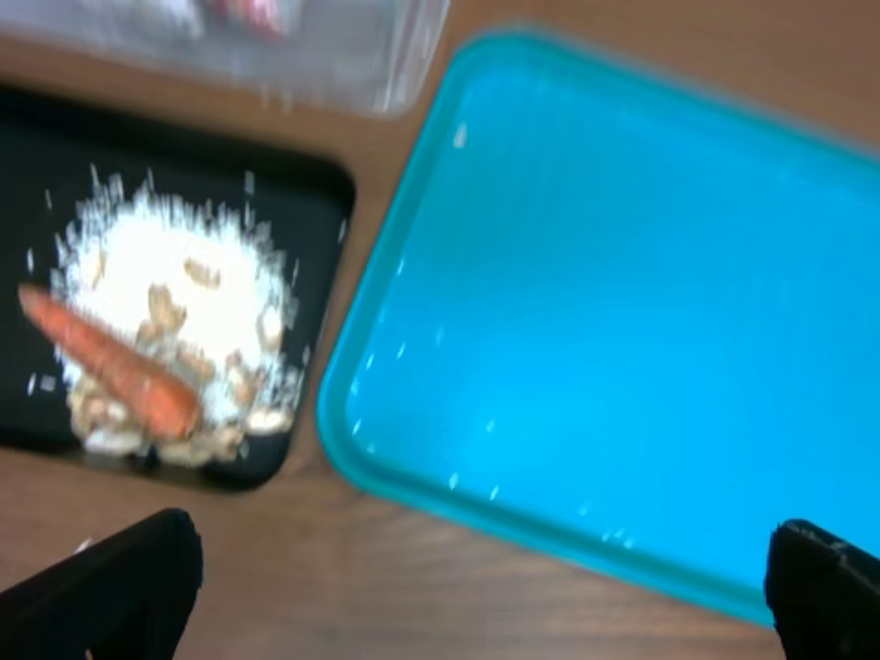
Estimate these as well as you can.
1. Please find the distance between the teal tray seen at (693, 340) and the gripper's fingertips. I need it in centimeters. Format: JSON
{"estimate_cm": 29.9}
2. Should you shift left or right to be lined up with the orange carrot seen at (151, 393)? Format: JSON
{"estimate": "left"}
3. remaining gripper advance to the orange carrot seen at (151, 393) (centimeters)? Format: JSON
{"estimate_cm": 17.4}
